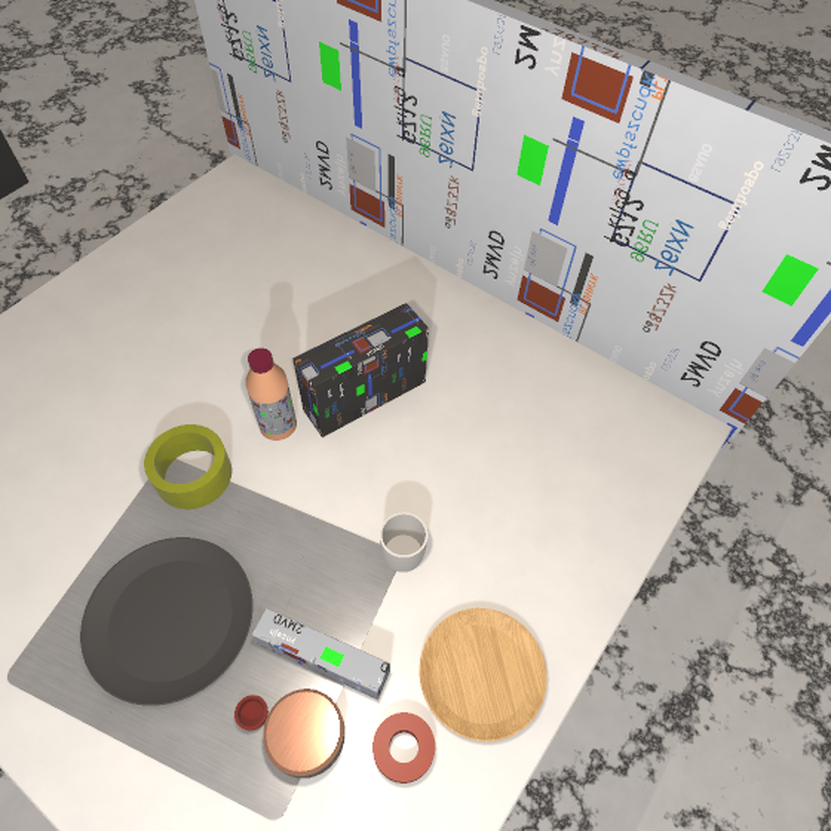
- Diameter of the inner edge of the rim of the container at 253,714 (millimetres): 29 mm
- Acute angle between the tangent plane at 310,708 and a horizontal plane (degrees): 0°
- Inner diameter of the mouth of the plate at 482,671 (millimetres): 142 mm
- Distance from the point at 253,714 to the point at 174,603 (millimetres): 166 mm
